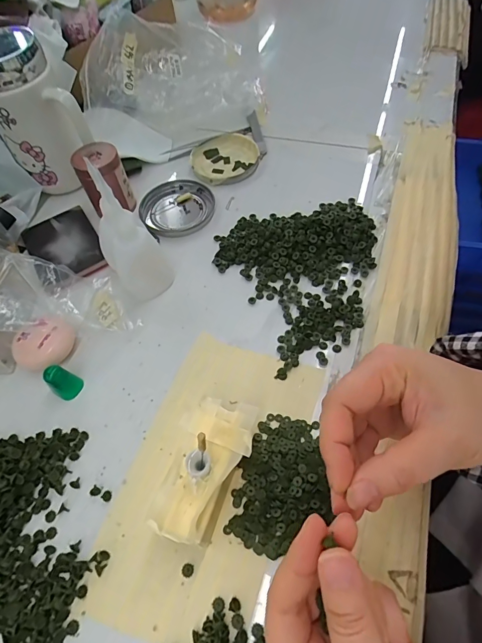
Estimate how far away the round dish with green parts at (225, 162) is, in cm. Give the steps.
Edges: (190, 159), (260, 159)
Actual size ~ 8.3 cm
Size in the image = 260 - 190 = 70 px
Focal length ~ 370 px
Distance = focal length * actual size / size in the image = 370 * 8.3 / 70 = 43.9 cm
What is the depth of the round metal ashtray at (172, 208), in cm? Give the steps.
Edges: (138, 208), (214, 208)
Actual size ~ 8.3 cm
Size in the image = 214 - 138 = 76 px
Distance = focal length * actual size / size in the image = 370 * 8.3 / 76 = 40.4 cm
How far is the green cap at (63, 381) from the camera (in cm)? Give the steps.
Edges: (43, 371), (79, 393)
Actual size ~ 3.3 cm
Size in the image = sqrt((79 - 43)**2 + (393 - 371)**2) = 42 px
Distance = focal length * actual size / size in the image = 370 * 3.3 / 42 = 29.1 cm
